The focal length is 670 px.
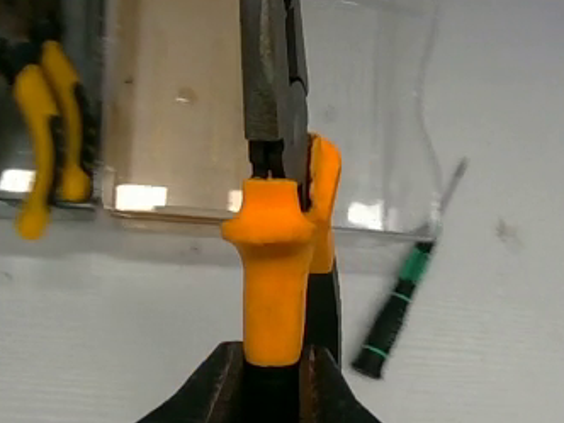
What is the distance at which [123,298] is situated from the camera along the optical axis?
1.135 ft

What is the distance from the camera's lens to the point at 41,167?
0.279 metres

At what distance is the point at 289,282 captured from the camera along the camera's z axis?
0.125 m

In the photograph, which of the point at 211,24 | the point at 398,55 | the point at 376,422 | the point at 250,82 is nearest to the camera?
the point at 376,422

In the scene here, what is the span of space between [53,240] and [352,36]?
0.209m

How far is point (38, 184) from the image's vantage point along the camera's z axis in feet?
0.910

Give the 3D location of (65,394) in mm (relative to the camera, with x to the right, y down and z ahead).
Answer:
(-110, 93, 330)

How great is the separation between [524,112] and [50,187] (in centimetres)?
29.6

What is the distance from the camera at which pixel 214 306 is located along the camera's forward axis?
1.171ft

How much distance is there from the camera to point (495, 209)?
16.17 inches

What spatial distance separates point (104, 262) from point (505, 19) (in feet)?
0.962

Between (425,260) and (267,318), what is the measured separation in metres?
0.275

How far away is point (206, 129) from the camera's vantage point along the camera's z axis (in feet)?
1.226

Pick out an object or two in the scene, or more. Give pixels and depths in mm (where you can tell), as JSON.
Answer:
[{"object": "clear bin", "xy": [394, 19]}, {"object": "amber bin", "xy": [165, 70], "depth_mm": 374}]

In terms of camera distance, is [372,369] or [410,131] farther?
[410,131]

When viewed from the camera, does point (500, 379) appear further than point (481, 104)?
No

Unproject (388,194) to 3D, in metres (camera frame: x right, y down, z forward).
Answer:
(0.063, -0.009, 0.394)

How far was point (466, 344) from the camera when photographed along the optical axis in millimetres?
390
